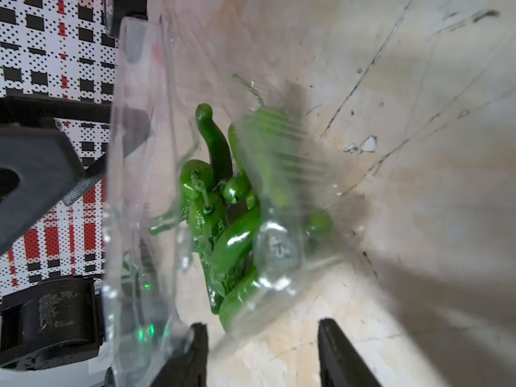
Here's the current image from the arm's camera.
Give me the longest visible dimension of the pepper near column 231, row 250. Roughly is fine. about 4 cm
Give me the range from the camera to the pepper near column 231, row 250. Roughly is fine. about 12 cm
